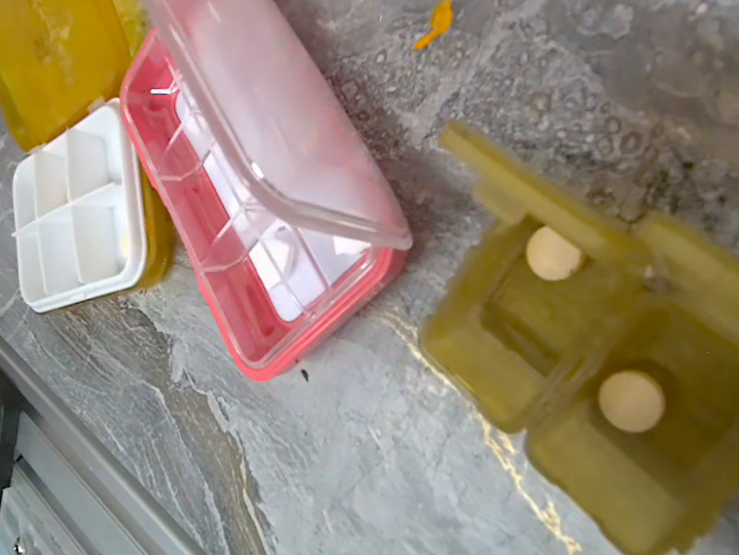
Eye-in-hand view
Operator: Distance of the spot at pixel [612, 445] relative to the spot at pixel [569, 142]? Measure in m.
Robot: ~0.061 meters
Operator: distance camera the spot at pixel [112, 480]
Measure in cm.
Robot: It's 25.8 centimeters away.
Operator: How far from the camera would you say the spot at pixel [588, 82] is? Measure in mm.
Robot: The spot at pixel [588, 82] sits about 143 millimeters away.
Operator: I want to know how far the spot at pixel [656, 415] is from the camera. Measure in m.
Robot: It's 0.128 meters away.
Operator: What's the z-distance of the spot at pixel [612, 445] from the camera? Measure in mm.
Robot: 127 millimeters.
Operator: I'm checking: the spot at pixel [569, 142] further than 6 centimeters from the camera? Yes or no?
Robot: Yes
